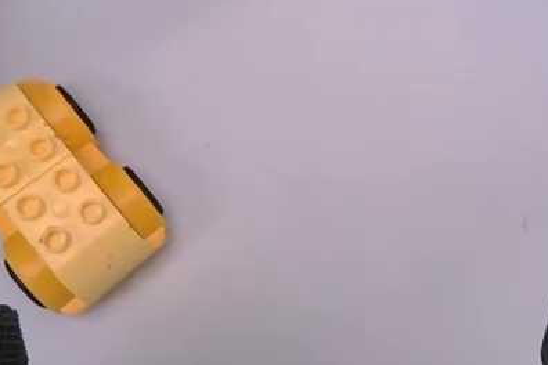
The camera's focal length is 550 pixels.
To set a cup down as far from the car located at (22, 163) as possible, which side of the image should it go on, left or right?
right

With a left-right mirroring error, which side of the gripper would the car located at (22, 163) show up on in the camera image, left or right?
right

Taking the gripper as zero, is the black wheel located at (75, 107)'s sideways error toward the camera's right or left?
left

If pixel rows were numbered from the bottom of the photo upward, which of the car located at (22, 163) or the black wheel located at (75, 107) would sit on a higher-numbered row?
the black wheel

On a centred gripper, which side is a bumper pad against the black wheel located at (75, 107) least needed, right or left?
right

